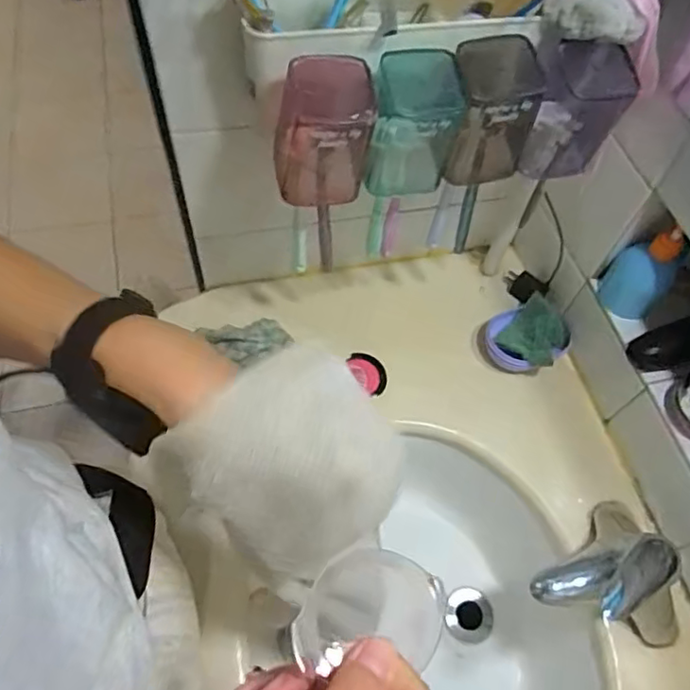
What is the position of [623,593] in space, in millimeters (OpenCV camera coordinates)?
(257, 228, 551)

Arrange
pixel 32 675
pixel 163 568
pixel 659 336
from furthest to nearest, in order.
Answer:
pixel 659 336 → pixel 163 568 → pixel 32 675

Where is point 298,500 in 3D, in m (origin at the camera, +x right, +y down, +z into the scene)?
(-0.026, 0.088, 0.340)

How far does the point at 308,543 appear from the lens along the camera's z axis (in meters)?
0.354

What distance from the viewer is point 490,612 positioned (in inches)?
28.93

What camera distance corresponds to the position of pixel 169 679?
0.383 m

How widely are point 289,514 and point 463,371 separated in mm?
439

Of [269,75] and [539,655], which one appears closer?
[269,75]

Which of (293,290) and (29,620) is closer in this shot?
(29,620)

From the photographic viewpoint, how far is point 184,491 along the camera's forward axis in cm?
39.8

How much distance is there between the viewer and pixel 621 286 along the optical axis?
0.656m

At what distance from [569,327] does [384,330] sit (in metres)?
0.226

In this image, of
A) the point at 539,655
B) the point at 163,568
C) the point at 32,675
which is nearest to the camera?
the point at 32,675

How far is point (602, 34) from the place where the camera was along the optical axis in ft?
1.436

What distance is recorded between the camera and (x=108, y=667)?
1.098 ft

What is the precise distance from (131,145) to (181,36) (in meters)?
1.551

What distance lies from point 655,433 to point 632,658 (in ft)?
0.781

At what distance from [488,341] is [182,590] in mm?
440

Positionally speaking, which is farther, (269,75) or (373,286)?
(373,286)

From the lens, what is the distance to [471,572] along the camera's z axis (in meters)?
0.761

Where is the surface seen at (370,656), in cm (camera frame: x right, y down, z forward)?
(1.0, 12.9, 25.1)

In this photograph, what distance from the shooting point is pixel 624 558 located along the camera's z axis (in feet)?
1.847

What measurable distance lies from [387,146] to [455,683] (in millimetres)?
605
